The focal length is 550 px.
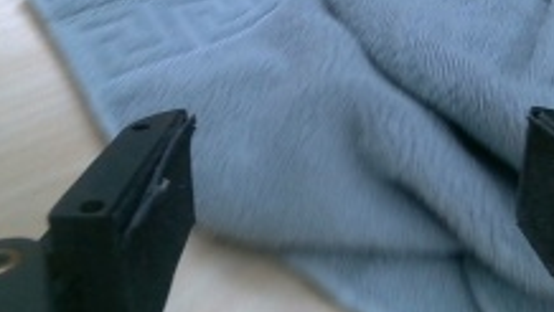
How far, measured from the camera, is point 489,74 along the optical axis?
0.617ft

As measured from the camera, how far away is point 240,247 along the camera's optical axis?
0.638 ft

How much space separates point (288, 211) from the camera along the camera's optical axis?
183 millimetres

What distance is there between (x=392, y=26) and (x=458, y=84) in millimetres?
46

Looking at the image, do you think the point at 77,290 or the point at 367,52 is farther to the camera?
the point at 367,52

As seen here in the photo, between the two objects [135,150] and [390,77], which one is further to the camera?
[390,77]

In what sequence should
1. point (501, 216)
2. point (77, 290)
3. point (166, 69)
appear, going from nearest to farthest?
point (77, 290)
point (501, 216)
point (166, 69)

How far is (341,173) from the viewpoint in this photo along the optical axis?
0.186 meters

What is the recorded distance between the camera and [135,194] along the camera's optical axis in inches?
3.01

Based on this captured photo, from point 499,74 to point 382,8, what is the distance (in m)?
0.064

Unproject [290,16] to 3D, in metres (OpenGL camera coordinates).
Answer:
(0.006, 0.060, -0.233)

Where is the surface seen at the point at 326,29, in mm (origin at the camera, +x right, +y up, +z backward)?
(20, 51, -217)

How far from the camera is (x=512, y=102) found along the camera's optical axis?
177mm

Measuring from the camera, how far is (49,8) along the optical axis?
24.3 centimetres

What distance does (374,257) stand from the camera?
195 millimetres

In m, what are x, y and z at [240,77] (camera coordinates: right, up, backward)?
(-0.014, 0.031, -0.212)

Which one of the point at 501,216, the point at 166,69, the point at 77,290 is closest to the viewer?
the point at 77,290

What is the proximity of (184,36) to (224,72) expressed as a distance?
0.139 ft

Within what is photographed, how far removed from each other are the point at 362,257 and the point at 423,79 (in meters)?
0.066

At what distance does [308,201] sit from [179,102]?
0.064m

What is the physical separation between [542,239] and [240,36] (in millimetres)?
176

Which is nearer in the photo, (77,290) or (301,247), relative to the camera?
(77,290)

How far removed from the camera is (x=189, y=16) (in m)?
0.255
